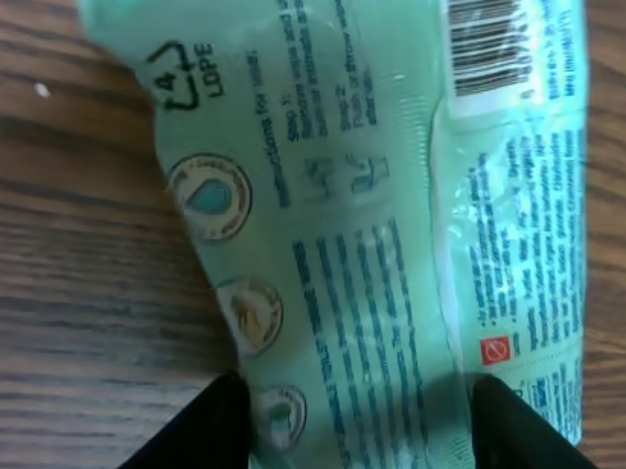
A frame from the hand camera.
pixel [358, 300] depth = 83 millimetres
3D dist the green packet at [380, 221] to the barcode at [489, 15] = 38 millimetres
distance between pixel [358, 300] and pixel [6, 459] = 82 millimetres
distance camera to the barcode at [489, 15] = 76 millimetres
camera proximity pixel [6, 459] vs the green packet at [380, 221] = The green packet at [380, 221]
